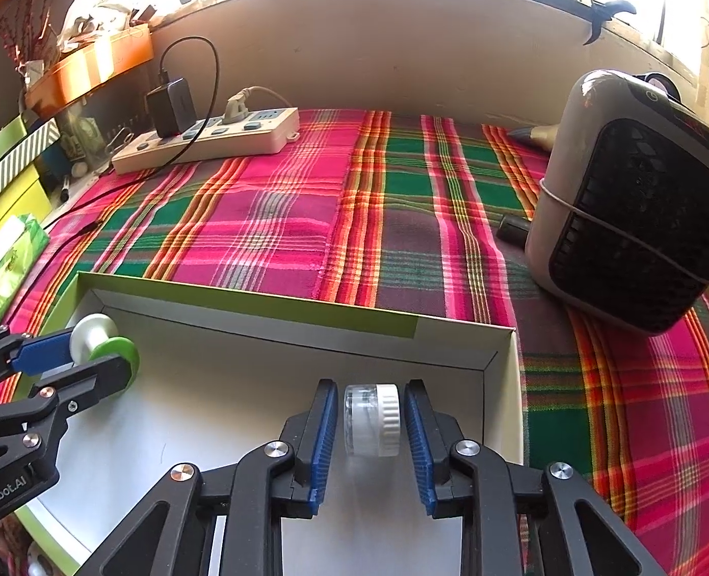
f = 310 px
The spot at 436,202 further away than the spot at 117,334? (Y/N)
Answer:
Y.
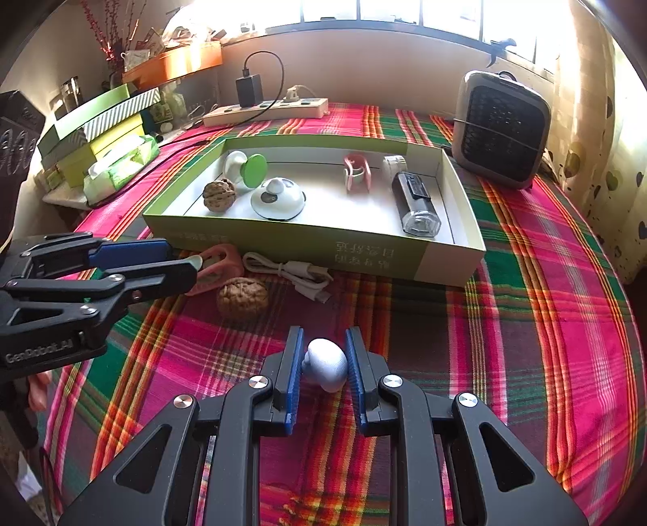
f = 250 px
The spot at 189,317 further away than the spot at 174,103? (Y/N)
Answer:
N.
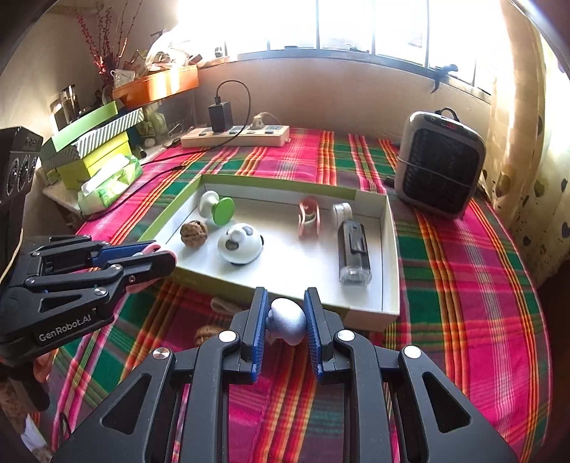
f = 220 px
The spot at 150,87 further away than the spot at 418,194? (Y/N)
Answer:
Y.
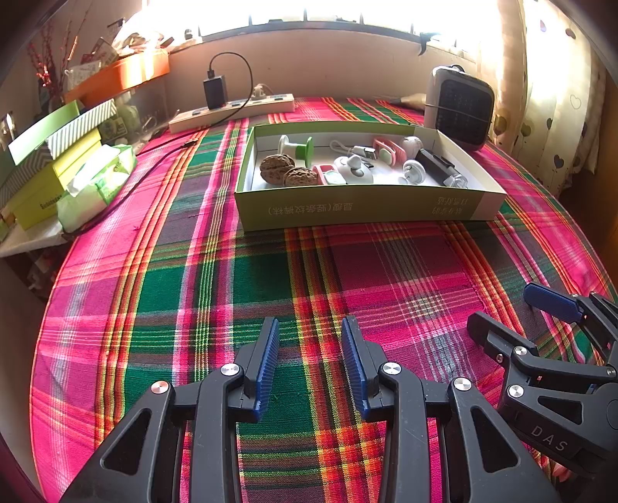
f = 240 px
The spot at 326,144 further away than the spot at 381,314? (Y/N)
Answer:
Y.
